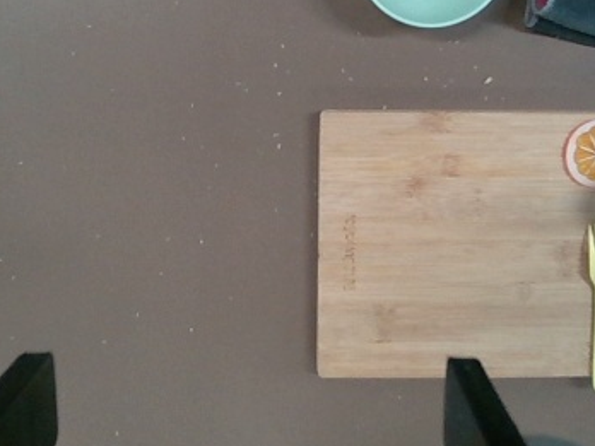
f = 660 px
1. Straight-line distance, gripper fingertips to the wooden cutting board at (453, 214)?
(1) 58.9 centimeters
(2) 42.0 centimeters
2
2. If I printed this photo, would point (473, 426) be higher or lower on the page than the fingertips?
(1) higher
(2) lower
2
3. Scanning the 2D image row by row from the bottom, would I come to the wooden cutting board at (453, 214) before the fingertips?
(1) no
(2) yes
1
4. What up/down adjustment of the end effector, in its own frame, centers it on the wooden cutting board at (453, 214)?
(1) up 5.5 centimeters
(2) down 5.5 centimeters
2
